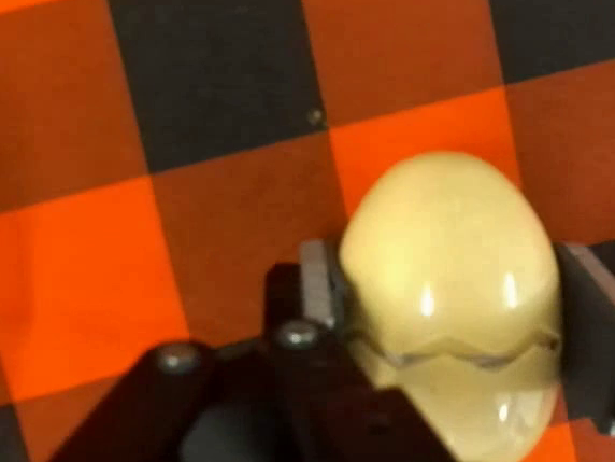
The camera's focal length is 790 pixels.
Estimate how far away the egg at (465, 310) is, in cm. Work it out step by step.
True size ~ 4.0 cm
Endpoints: (354, 326), (559, 298)
Apparent size = sqrt((559 - 354)**2 + (326 - 298)**2) = 207 px
Depth = focal length * true size / apparent size = 790 * 4.0 / 207 = 15.3 cm
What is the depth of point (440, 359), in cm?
14.6
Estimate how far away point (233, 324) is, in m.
0.184
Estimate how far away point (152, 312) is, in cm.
18.2
